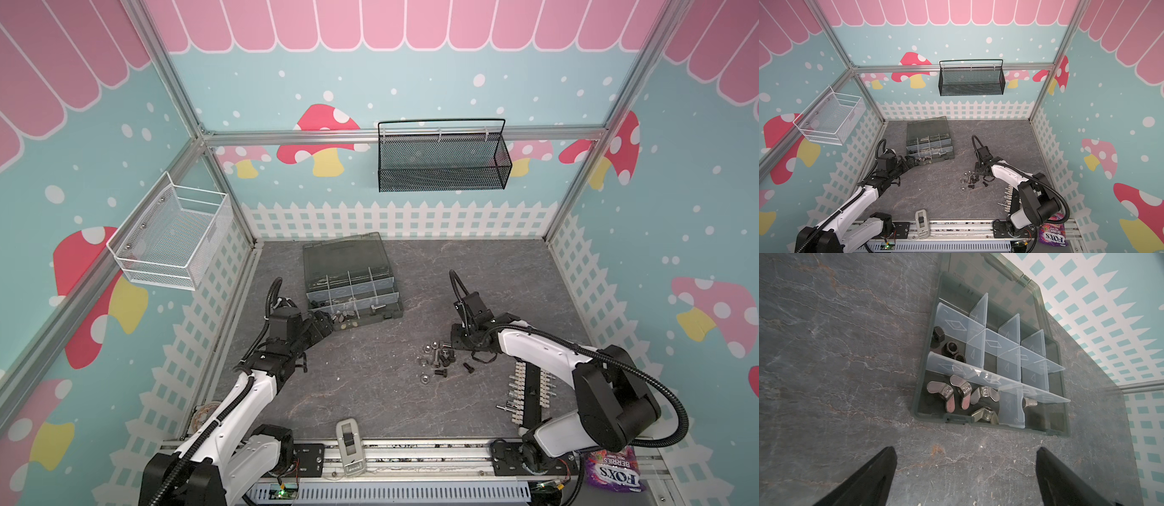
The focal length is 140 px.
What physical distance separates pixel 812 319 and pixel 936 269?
0.201 meters

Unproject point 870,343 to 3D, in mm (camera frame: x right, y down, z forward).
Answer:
(-120, -38, 181)

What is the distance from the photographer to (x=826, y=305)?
0.167 metres

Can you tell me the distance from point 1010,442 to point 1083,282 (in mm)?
467

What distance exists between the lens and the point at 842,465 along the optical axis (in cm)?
14.3

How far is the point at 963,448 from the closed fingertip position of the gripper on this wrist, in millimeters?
128

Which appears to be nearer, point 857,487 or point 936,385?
point 857,487

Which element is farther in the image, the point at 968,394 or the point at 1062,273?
the point at 1062,273

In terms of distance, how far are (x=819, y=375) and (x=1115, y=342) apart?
81.3 centimetres

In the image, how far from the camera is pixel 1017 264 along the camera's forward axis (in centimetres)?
40.9

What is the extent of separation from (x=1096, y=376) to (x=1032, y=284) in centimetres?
40.8

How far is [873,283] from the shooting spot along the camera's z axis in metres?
0.201

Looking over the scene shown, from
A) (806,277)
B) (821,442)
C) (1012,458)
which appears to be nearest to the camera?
(821,442)

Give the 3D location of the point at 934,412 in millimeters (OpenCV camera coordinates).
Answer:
(-41, 50, 199)

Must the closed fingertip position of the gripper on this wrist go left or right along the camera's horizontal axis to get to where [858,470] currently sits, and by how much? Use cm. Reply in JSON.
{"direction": "left", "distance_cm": 5.3}

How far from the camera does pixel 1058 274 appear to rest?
403 mm

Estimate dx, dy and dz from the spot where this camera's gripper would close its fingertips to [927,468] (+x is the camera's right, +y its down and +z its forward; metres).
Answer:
(-0.047, 0.060, 0.087)

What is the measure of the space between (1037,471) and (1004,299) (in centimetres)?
35.3

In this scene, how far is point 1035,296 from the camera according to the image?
1.398 ft

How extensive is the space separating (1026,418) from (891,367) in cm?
26.4

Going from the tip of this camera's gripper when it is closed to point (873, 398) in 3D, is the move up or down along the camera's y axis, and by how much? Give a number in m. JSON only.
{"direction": "up", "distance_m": 0.025}

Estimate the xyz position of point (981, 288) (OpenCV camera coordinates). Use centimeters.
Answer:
(3.9, -18.0, 31.4)

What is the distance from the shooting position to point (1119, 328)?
0.478 meters

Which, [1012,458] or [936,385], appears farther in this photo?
[1012,458]

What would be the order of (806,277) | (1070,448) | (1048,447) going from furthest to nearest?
(1070,448), (1048,447), (806,277)

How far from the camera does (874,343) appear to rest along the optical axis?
0.184 m

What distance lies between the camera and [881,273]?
0.686 feet
